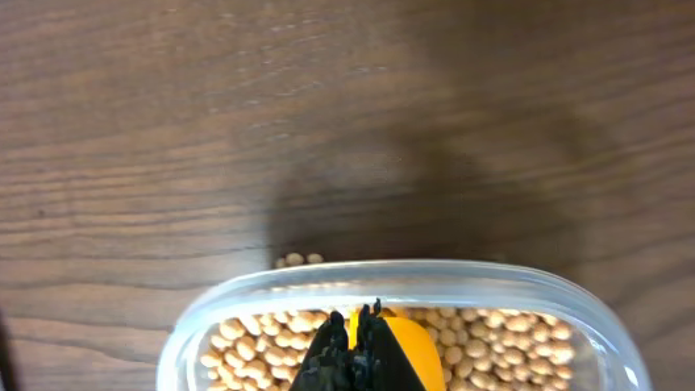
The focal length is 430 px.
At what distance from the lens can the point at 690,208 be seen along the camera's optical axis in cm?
18.3

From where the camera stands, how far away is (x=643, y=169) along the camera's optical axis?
18.2cm

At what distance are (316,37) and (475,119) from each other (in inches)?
3.09

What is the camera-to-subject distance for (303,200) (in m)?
0.205

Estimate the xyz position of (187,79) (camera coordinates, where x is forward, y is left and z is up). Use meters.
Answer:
(0.200, 0.075, 0.055)

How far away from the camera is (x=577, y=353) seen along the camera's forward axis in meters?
0.149

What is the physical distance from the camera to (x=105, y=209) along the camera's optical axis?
0.220 m

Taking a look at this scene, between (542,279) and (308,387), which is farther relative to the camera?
(542,279)

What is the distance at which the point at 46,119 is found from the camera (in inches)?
8.42

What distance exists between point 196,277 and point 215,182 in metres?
0.052

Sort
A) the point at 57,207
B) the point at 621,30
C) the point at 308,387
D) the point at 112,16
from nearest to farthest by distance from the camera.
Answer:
the point at 308,387
the point at 621,30
the point at 112,16
the point at 57,207

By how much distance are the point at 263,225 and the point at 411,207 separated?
7.2 cm

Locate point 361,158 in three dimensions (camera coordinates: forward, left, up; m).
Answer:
(0.197, -0.006, 0.017)

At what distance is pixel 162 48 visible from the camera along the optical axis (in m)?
0.199

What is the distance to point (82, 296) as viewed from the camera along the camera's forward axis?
9.13 inches

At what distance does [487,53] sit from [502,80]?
0.043 feet

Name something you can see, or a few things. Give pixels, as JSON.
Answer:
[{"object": "yellow scoop", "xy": [413, 354]}]

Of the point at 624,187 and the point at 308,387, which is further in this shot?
the point at 624,187
